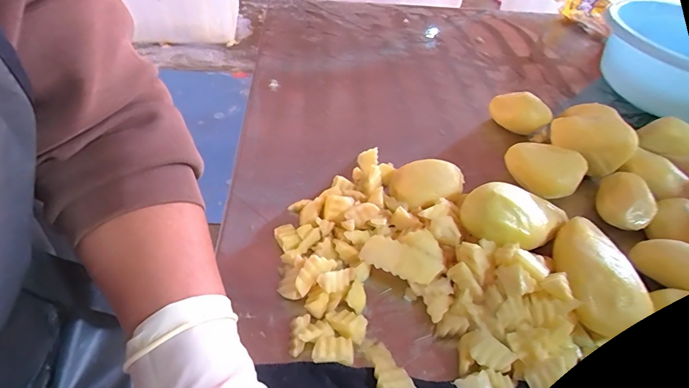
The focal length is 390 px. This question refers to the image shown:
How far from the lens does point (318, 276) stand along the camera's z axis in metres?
0.33

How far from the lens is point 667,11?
62.3cm

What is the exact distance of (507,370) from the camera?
29.1cm

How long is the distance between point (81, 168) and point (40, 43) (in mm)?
71

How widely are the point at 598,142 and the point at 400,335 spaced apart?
1.022 feet

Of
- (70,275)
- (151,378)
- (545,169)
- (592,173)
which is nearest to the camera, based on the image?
(151,378)

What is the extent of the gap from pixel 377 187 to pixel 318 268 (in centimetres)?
11.4

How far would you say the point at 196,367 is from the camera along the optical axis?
0.625 ft

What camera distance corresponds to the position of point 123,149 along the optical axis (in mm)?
230

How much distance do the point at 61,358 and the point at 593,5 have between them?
88.6 centimetres

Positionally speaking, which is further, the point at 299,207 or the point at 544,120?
the point at 544,120

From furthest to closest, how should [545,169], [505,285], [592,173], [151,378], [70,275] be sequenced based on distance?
1. [592,173]
2. [545,169]
3. [505,285]
4. [70,275]
5. [151,378]

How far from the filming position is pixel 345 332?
311 millimetres

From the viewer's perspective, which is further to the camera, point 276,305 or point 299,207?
point 299,207

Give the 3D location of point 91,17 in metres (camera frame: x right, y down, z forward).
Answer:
(-0.126, -0.088, 0.196)

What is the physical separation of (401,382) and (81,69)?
272mm

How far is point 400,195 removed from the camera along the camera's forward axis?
398 millimetres

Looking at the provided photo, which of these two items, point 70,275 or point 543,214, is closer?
point 70,275

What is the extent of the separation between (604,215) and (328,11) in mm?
564

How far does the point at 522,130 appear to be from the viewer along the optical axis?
498 millimetres

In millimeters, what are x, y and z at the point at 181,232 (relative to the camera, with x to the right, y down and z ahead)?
(-97, 23, 233)

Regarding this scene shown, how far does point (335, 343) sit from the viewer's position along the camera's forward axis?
0.30 m

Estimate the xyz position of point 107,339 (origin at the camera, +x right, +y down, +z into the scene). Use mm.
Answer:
(-176, 108, 292)
